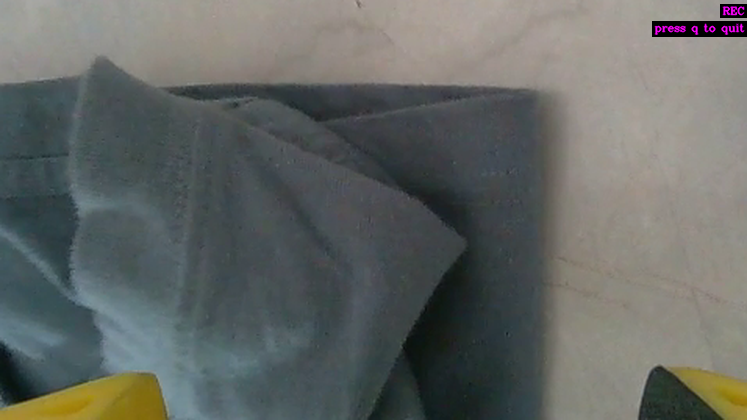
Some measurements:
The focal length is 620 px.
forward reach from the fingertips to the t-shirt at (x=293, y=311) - 0.03 m
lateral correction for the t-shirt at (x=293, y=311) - left
